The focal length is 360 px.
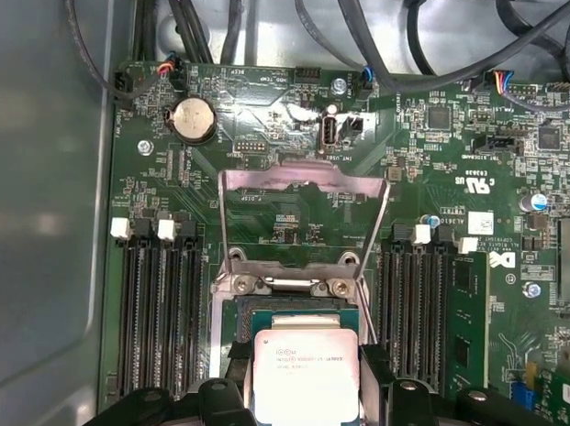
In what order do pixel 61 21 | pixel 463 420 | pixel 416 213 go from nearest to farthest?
pixel 463 420 < pixel 61 21 < pixel 416 213

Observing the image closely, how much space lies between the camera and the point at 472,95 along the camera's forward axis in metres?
0.19

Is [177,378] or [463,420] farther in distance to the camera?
[177,378]

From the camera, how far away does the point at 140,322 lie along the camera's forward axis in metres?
0.17

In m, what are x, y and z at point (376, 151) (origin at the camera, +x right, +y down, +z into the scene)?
(0.046, -0.031, 0.183)

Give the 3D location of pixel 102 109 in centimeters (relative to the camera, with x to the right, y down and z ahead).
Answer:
(-8.7, -4.9, 17.3)

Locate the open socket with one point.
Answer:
(245, 315)

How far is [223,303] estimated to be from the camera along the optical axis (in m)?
0.17

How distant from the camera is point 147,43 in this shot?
197mm

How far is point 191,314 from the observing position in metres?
0.17

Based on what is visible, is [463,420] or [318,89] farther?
[318,89]

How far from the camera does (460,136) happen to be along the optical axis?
0.18 metres

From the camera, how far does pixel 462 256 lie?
16.6 cm

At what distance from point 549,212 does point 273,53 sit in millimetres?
167

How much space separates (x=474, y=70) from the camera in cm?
17.8

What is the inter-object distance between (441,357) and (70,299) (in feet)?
0.56

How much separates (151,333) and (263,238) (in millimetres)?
70

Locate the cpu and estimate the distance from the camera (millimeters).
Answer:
(305, 374), 143 millimeters

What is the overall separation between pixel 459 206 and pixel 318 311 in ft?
0.30
